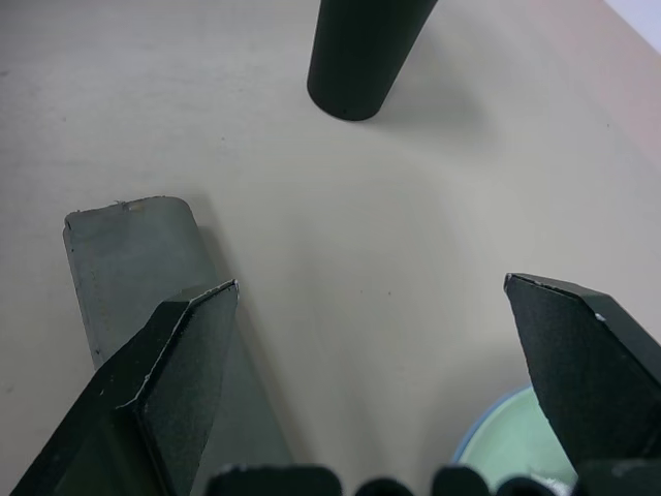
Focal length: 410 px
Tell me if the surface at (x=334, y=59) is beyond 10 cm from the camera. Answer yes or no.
yes
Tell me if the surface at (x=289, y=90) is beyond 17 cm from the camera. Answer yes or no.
yes
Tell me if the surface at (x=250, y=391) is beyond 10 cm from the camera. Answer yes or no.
yes
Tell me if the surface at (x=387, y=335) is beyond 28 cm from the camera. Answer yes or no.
no
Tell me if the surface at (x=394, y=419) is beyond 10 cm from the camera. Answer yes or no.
yes
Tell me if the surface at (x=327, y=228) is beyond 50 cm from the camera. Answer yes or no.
no
